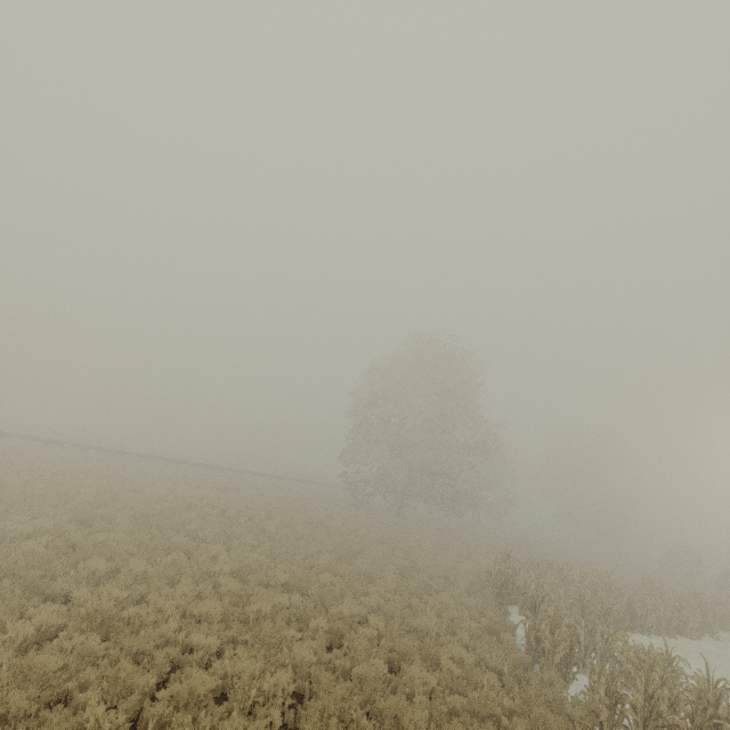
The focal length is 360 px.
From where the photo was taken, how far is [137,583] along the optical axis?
9.88 metres

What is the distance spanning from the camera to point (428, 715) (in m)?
7.04

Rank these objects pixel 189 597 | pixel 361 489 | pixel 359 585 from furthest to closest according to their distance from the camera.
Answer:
pixel 361 489
pixel 359 585
pixel 189 597

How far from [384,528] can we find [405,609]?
1358 cm

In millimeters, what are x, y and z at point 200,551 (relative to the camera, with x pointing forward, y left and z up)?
(13070, 5902, -6678)

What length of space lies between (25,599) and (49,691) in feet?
12.3

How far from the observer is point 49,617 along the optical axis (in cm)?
722

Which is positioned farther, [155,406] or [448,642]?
[155,406]

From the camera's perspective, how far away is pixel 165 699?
19.4 ft

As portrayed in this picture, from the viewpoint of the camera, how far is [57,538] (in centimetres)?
1070

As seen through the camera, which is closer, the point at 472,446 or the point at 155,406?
the point at 472,446

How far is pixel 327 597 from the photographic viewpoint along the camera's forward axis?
421 inches

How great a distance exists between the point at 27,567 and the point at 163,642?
4.37 m

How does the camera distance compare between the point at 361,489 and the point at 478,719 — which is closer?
the point at 478,719

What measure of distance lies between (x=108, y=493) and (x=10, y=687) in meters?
15.4

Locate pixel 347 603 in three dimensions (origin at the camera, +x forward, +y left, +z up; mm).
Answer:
(11141, 540, -7294)

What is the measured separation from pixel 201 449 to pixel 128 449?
24.2 meters

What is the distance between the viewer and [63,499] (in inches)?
614

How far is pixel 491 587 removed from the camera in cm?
1706

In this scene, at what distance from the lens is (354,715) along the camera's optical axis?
605 cm

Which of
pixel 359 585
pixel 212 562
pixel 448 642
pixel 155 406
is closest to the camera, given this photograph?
pixel 448 642
